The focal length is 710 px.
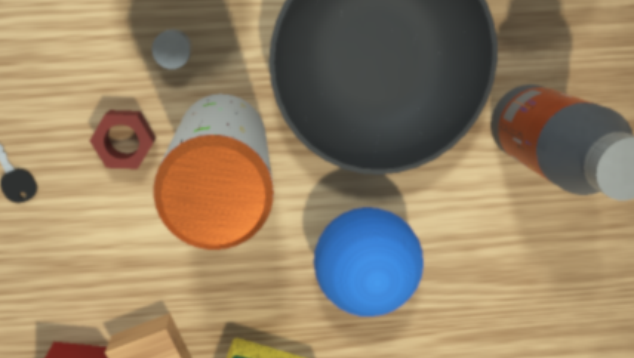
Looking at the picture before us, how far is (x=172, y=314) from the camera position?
18.38 inches

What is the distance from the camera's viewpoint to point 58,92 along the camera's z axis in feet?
1.392

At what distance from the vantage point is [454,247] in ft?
1.555

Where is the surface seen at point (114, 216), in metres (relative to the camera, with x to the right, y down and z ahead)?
(-0.128, 0.024, 0.446)

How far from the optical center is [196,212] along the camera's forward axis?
1.025 ft

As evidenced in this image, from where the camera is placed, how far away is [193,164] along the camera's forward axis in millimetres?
307

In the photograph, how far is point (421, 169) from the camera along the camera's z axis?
45.8cm

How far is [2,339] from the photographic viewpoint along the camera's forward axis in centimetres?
46.0

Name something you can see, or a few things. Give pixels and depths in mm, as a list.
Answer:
- can [215, 175]: 309 mm
- nut [110, 151]: 424 mm
- ball [368, 262]: 401 mm
- bowl [382, 56]: 434 mm
- bottle [574, 142]: 356 mm
- cap [172, 49]: 406 mm

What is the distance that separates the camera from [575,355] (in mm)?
504
